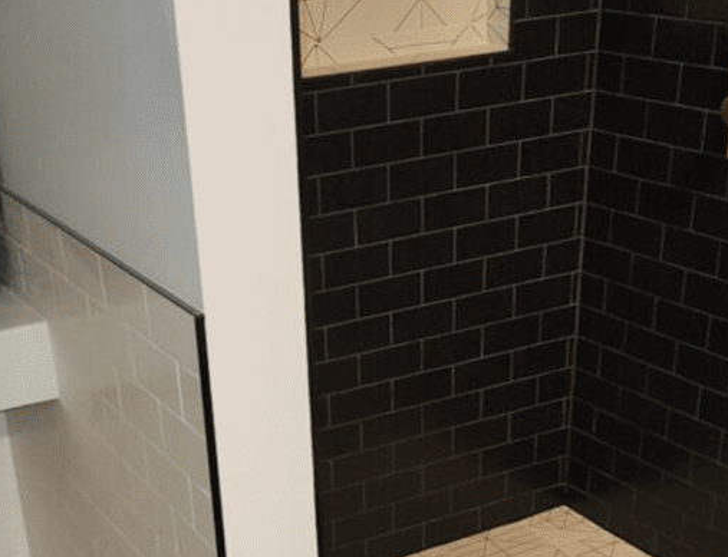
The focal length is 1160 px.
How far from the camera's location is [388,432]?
2.91 metres

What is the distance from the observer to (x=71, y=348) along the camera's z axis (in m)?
2.01

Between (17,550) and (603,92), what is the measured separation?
1.77 meters

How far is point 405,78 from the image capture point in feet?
8.68

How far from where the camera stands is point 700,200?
2.69 m

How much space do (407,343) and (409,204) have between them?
0.36 m

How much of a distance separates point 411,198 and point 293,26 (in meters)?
1.35

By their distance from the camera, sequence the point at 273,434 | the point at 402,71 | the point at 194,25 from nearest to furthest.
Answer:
1. the point at 194,25
2. the point at 273,434
3. the point at 402,71

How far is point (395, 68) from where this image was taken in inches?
103

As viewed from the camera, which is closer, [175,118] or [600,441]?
[175,118]

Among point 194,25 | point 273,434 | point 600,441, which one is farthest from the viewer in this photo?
point 600,441

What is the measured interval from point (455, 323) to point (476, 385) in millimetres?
195

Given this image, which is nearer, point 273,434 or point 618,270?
point 273,434

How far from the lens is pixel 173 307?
155 cm

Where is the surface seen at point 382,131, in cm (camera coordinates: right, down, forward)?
(4, -34, 265)

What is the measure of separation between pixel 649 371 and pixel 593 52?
80 cm

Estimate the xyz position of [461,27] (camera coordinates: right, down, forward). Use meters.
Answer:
(0.23, -0.60, 2.75)

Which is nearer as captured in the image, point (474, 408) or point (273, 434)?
point (273, 434)

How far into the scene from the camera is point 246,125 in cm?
142

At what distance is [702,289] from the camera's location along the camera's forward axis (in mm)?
2737

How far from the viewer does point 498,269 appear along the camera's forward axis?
2.94 metres

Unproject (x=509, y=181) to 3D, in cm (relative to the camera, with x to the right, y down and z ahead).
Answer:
(36, -24, 287)

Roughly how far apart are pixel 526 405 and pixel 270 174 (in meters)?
1.82
